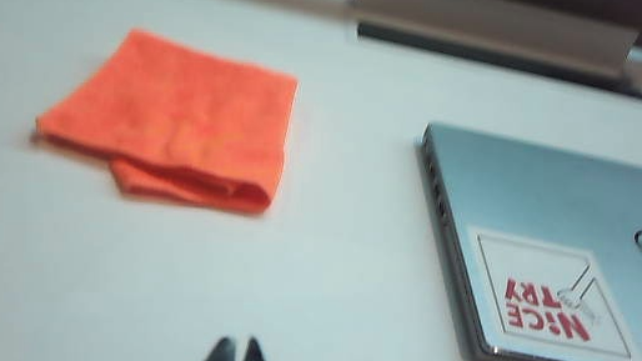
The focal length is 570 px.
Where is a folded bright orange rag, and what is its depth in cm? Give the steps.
Pixel: (172, 121)
Endpoints: (73, 93), (284, 156)
Size in the image = √((284 − 73)² + (156 − 93)²) = 220 px
Real size ≈ 16.3 cm
Distance = focal length × real size ÷ size in the image = 570 × 16.3 ÷ 220 = 42.2 cm
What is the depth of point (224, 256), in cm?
34.3
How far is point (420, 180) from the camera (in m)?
0.46
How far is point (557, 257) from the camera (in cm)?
38.0
